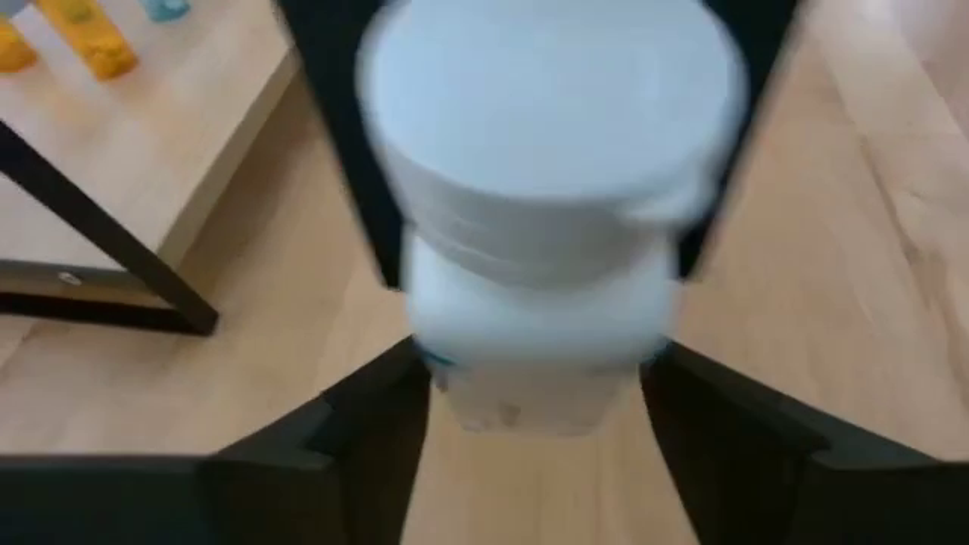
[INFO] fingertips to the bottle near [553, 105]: 74 millimeters.
